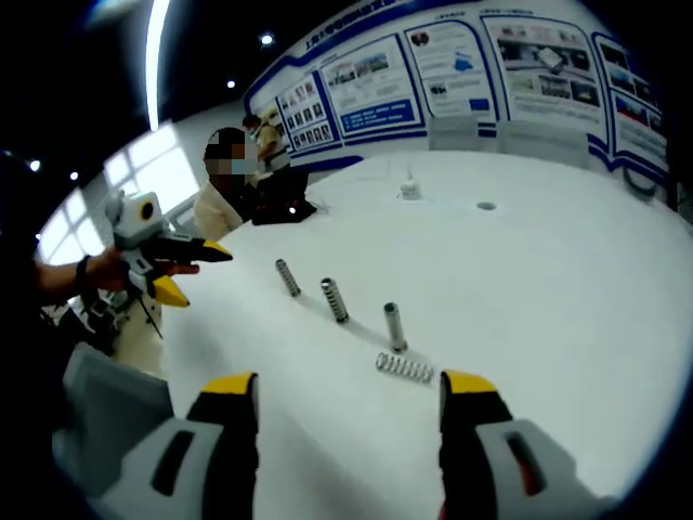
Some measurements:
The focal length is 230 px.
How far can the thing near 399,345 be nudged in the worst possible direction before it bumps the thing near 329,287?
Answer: 6.6 centimeters
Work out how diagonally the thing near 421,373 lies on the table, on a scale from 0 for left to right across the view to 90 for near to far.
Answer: 30°
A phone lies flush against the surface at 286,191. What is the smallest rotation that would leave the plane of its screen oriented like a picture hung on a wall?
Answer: 32°
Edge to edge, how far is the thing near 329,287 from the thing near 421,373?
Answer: 6.3 centimeters
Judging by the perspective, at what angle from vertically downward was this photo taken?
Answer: 58°
